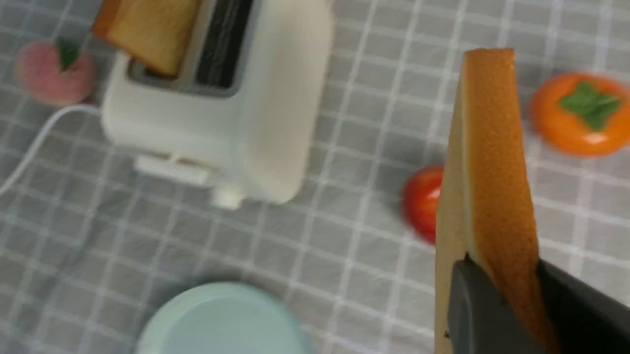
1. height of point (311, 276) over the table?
0.0 in
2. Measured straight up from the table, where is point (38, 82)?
2.8 in
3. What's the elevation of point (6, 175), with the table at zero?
0.0 in
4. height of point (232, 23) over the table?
6.3 in
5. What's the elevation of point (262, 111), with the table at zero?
6.0 in
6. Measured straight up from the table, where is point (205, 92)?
6.6 in
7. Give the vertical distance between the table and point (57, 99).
2.0 in
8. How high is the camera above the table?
17.6 in
